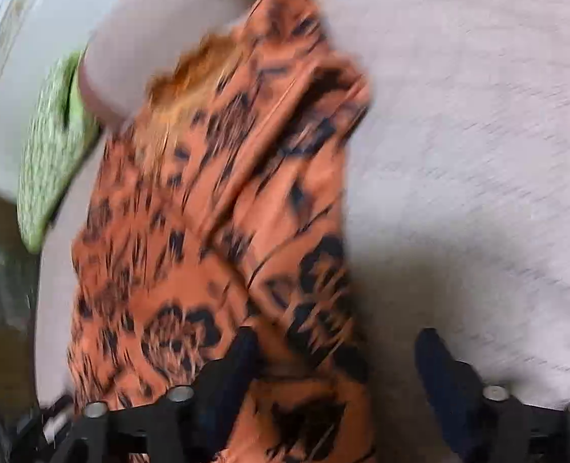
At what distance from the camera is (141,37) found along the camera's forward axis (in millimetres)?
513

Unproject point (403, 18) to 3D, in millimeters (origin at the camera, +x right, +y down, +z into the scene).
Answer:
(95, -191, 214)

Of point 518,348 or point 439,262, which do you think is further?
point 439,262

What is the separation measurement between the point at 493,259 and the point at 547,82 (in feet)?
0.403

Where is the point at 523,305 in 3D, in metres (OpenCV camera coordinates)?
(0.103, 0.032, 0.104)

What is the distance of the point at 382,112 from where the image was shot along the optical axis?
0.192m

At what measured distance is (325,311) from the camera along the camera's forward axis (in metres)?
0.146

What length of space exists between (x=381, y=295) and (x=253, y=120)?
0.507 feet

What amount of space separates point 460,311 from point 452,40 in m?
0.194

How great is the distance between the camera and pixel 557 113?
4.46 inches

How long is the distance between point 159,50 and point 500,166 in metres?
0.651

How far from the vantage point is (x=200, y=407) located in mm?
78

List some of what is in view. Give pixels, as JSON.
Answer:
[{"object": "blouse", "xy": [207, 259]}]

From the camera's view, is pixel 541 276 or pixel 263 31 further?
pixel 263 31

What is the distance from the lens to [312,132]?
0.199 meters

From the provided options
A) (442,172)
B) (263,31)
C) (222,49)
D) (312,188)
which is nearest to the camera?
(442,172)

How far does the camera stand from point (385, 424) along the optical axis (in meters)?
0.126

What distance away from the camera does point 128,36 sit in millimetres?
514
